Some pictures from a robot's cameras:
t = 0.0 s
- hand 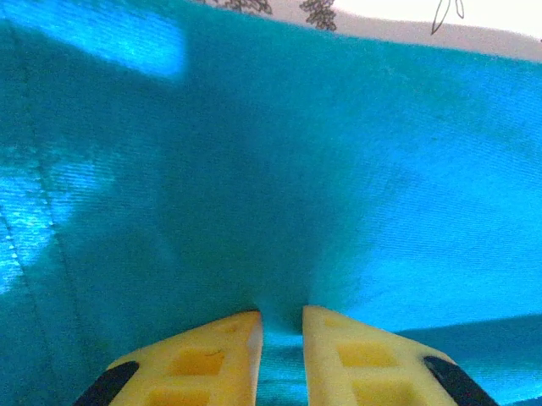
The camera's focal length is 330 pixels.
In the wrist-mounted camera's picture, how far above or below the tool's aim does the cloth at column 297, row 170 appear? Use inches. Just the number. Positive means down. -1.7
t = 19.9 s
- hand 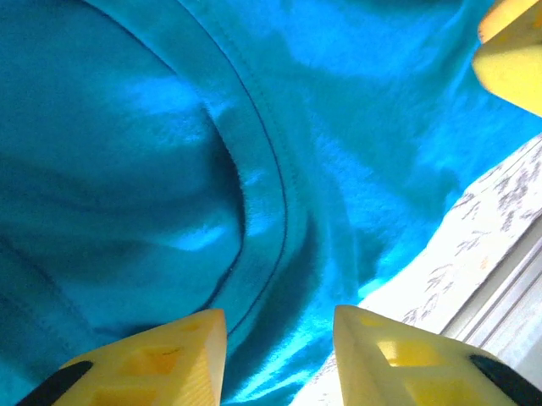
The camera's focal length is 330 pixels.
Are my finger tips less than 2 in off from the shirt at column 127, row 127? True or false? false
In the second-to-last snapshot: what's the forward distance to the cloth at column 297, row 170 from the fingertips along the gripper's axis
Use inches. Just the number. 0.2
